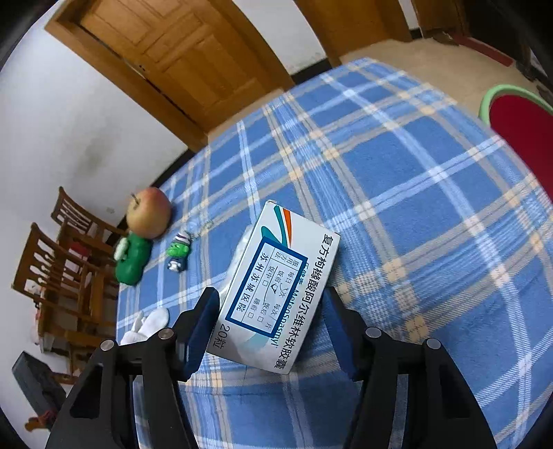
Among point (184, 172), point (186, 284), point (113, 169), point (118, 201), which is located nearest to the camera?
point (186, 284)

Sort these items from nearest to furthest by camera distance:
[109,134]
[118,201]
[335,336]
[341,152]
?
1. [335,336]
2. [341,152]
3. [109,134]
4. [118,201]

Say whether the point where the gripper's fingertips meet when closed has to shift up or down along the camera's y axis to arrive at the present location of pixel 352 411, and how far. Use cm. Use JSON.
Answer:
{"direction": "down", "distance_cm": 6.6}

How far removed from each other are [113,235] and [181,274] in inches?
98.31

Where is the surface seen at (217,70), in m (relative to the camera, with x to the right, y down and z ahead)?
(-0.437, -1.333, 1.292)

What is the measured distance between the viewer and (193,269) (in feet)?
0.69

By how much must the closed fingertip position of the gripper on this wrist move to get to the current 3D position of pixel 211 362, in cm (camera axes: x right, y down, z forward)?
(-5.2, 6.9, 2.2)

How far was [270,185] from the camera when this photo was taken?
7.87 inches

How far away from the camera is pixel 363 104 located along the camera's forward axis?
0.18 m

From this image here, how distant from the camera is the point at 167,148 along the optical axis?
151.0 centimetres

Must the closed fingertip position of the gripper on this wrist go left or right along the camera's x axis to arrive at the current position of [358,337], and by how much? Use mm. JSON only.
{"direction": "right", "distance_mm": 33}

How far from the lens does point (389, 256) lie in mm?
118

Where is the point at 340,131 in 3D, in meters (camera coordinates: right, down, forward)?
(0.067, -0.102, 0.183)

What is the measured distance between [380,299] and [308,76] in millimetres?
1770

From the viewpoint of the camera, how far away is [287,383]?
115 millimetres

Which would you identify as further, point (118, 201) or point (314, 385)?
point (118, 201)

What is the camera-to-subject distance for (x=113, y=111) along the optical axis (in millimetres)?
1062

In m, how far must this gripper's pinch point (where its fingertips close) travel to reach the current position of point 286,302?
0.02

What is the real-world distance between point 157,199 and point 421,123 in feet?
1.03

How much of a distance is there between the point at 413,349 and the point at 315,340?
0.07m

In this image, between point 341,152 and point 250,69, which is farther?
point 250,69

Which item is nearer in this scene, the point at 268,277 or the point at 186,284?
the point at 268,277

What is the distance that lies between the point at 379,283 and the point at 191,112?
6.546 feet

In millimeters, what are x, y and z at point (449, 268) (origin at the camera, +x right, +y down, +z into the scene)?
(105, 19, 93)

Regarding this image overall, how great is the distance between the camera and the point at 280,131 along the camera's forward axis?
232mm

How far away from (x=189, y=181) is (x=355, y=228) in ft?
0.85

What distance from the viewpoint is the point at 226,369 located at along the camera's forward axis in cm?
14.1
